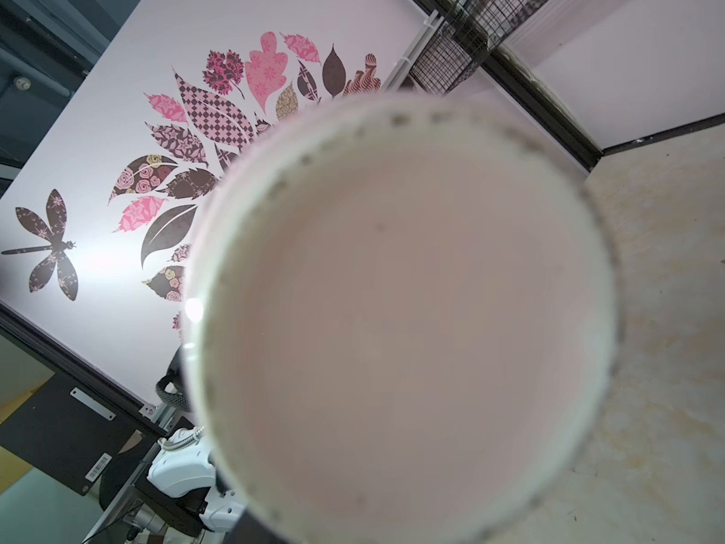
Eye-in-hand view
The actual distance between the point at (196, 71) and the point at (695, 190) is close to 86.8cm.
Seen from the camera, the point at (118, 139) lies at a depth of 58.0cm.
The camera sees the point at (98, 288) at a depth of 60.3cm.
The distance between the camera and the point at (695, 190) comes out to 46.1cm.
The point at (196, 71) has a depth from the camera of 59.1cm.
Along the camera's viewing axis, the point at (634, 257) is 47.7cm out.
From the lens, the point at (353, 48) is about 63.8cm away.
